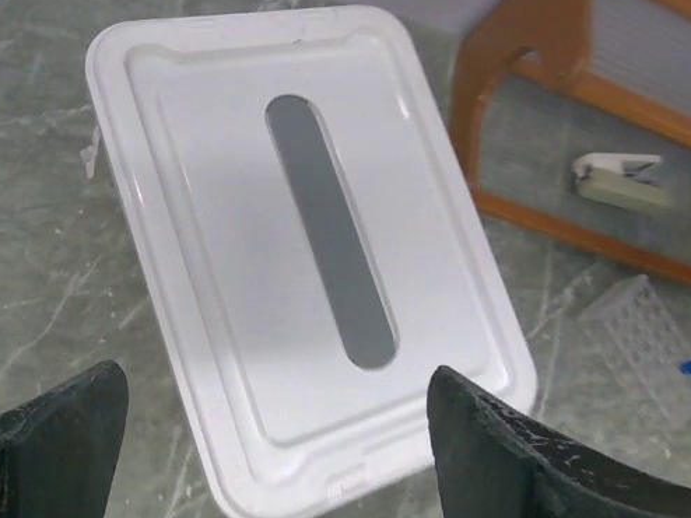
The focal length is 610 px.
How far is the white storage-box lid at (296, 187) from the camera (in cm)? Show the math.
Actual size: about 28.9 cm
Opposite edges: (243, 14), (388, 482)
Size in the image = sqrt((388 - 243)^2 + (482 - 14)^2) = 490 px
Distance = focal length * actual size / size in the image = 610 * 28.9 / 490 = 36.0 cm
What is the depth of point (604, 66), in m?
0.474
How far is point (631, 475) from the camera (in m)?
0.081
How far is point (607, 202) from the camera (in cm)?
61.6
